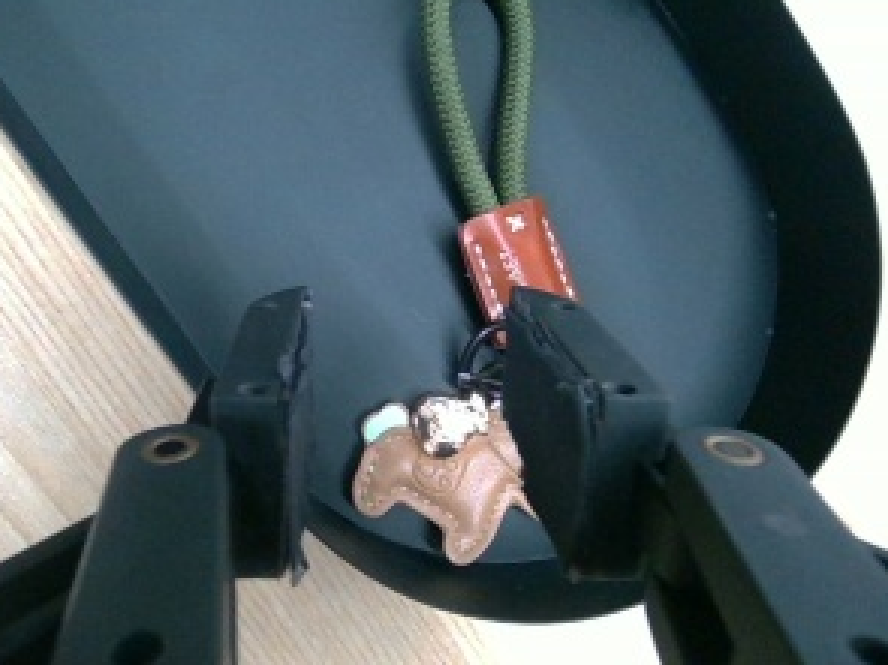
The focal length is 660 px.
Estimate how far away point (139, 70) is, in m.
0.16
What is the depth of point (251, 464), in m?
0.07
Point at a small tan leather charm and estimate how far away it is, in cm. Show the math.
Location: (465, 485)
Opposite edges: (418, 404), (456, 565)
Size in pixels = √((456 - 418)² + (565 - 404)²) = 165 px
Physical size ≈ 4.0 cm
Distance from the camera = focal length × physical size / size in pixels = 660 × 4.0 / 165 = 16.0 cm
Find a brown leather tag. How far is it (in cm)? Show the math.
Location: (513, 251)
Opposite edges: (470, 275), (558, 246)
Size in pixels = √((558 - 470)² + (275 - 246)²) = 93 px
Physical size ≈ 2.3 cm
Distance from the camera = focal length × physical size / size in pixels = 660 × 2.3 / 93 = 16.3 cm
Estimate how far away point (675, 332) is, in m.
0.17
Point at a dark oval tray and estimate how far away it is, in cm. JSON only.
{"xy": [197, 73], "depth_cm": 16.1}
